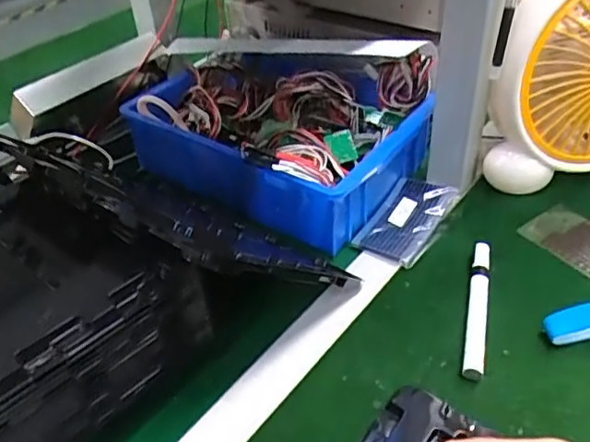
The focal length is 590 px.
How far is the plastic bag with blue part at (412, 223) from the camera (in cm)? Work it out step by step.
Edges: (351, 244), (457, 189)
Physical size ≈ 11.9 cm
Apparent size = √((457 - 351)² + (244 - 189)²) = 119 px
Distance from the camera = focal length · physical size / apparent size = 590 · 11.9 / 119 = 59.0 cm
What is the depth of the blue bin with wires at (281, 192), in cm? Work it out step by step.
Edges: (129, 99), (377, 210)
Physical size ≈ 29.6 cm
Apparent size = √((377 - 129)² + (210 - 99)²) = 272 px
Distance from the camera = focal length · physical size / apparent size = 590 · 29.6 / 272 = 64.2 cm
